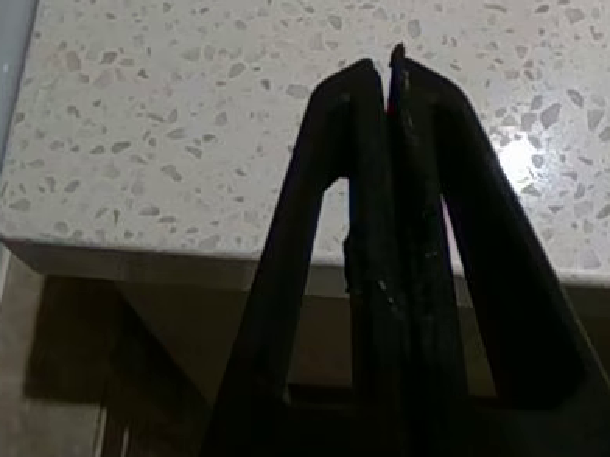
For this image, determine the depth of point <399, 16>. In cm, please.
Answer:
28cm
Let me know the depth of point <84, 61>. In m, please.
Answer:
0.27m
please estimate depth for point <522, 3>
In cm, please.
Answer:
28cm
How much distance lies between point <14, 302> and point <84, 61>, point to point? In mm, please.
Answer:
264mm
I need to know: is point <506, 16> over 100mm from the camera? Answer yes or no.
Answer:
yes
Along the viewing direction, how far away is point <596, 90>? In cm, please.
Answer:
27cm
